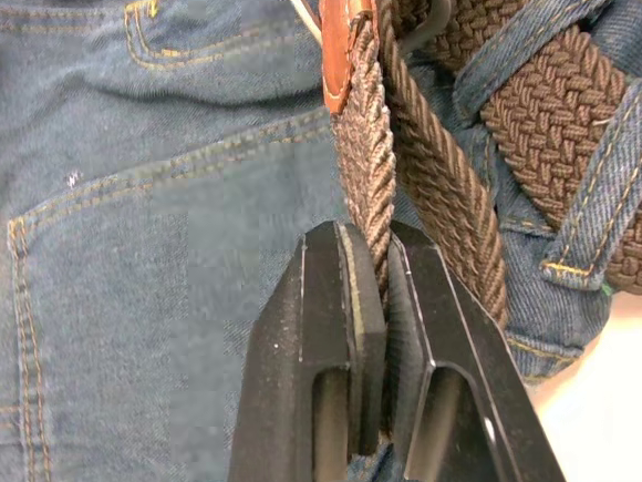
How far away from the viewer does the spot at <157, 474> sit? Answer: 16.0 centimetres.
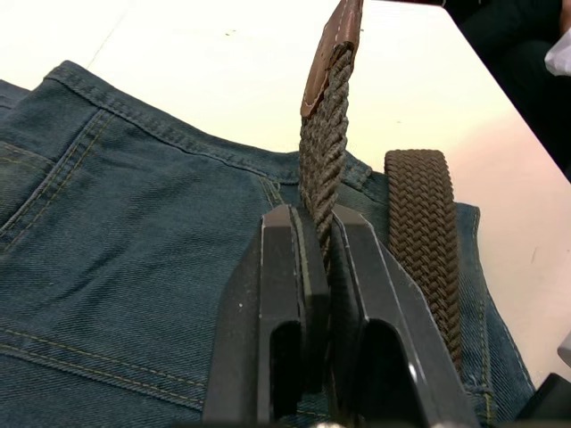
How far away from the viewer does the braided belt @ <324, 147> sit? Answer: 8.8 centimetres.
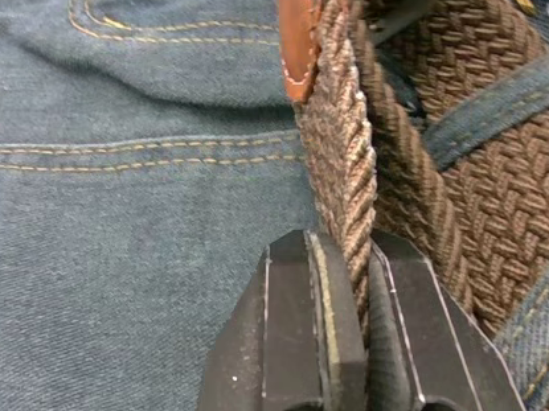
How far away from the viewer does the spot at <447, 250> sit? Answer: 9.1 centimetres.
